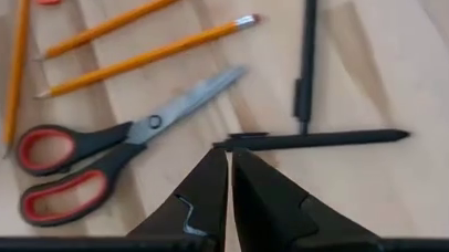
Prompt: To hold on to the scissors for as long as possible while panning, which way should the camera go, right or left?
Response: left

Prompt: With x increasing rightward, is the step dx from the scissors to the image centre positive?
Response: yes

